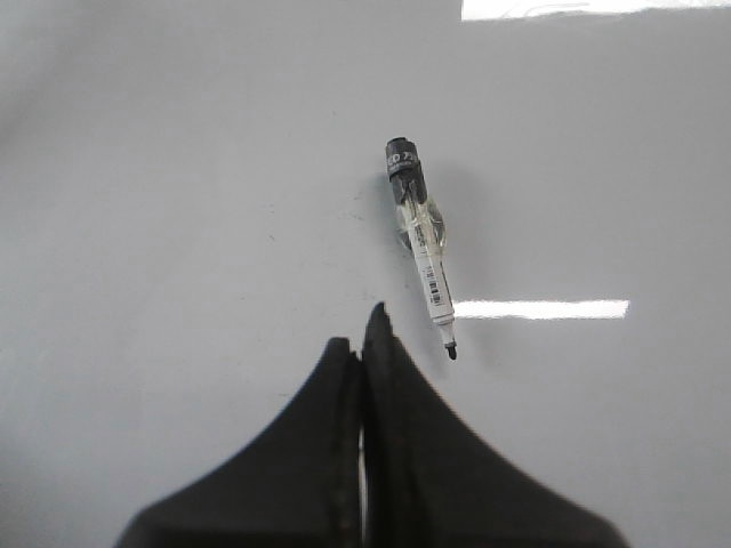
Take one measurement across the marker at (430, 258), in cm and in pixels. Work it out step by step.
Real size ≈ 12.8 cm
Edge pixels: (396, 138), (455, 343)
Size in pixels = √((455 − 396)² + (343 − 138)²) = 213 px
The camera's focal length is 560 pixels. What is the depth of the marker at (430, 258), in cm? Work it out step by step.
Distance from the camera = focal length × real size ÷ size in pixels = 560 × 12.8 ÷ 213 = 33.7 cm
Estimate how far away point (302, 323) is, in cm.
35.4
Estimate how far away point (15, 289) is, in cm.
36.6
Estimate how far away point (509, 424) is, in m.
0.337
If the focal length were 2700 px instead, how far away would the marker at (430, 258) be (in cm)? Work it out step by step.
Distance from the camera = focal length × real size ÷ size in pixels = 2700 × 12.8 ÷ 213 = 162.3 cm
